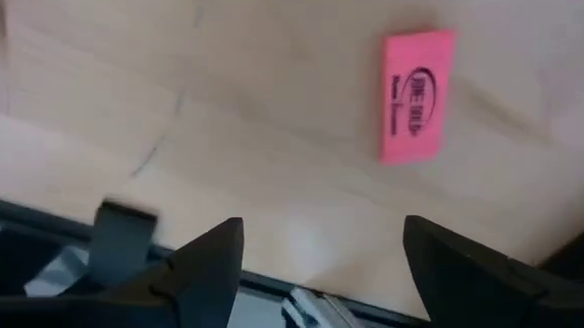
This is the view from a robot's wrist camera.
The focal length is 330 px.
To grasp the pink eraser, the gripper must open about 2.3 centimetres.
The black frame rail lies at roughly 15.8 centimetres from the camera.
The camera sees the pink eraser at a depth of 11.5 centimetres.
